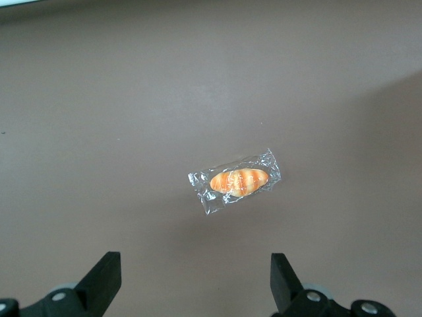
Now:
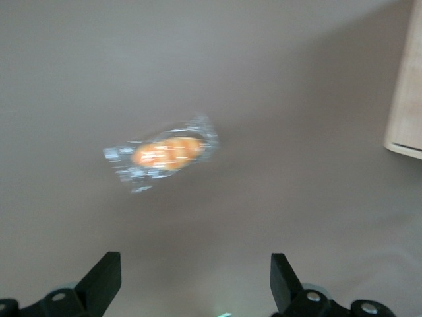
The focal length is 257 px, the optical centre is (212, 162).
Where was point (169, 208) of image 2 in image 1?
[234, 230]
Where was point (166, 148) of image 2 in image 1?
[237, 176]
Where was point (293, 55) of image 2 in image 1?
[349, 104]
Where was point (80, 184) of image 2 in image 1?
[163, 202]
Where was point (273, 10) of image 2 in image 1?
[332, 69]
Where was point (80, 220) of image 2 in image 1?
[158, 234]
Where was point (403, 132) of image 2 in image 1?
out of view
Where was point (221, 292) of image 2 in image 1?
out of view
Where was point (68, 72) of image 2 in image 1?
[167, 112]
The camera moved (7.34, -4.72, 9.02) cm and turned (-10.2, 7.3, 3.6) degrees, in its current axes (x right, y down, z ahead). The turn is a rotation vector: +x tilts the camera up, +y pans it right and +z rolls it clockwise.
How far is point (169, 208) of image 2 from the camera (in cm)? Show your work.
Match in image 1: (234, 230)
Lens distortion: small
With the camera's turn undone = (234, 230) rotated by (10.2, -7.3, -3.6) degrees = (204, 182)
Parallax in x = 204 - 169 = 35 px
Pixels from centre = 204 - 212 = -8 px
Depth = (focal length · move right - pixels from centre · move ahead) / parallax = (257 · 7.34 - (-8) · 9.02) / 35 = (1886.38 - (-72.16)) / 35 = 1958.54 / 35 = 56.0 cm
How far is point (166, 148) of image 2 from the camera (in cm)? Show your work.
Match in image 1: (237, 176)
Lens distortion: small
With the camera's turn undone = (237, 176) rotated by (10.2, -7.3, -3.6) degrees = (204, 130)
Parallax in x = 204 - 166 = 38 px
Pixels from centre = 204 - 212 = -8 px
Depth = (focal length · move right - pixels from centre · move ahead) / parallax = (257 · 7.34 - (-8) · 9.02) / 38 = (1886.38 - (-72.16)) / 38 = 1958.54 / 38 = 51.5 cm
